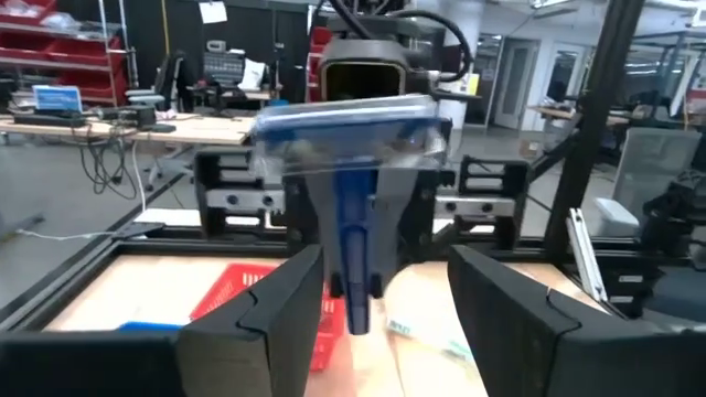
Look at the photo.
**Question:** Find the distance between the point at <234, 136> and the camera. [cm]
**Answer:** It's roughly 182.6 centimetres from the lens.

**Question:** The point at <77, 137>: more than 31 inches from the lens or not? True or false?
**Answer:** true

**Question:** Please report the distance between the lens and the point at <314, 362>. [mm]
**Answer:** 358 millimetres, roughly.

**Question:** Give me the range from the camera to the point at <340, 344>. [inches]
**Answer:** Estimated at 16.1 inches.

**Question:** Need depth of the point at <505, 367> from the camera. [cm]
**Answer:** Estimated at 7.4 centimetres.

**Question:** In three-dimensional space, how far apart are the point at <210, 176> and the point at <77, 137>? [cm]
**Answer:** That's roughly 192.7 centimetres.

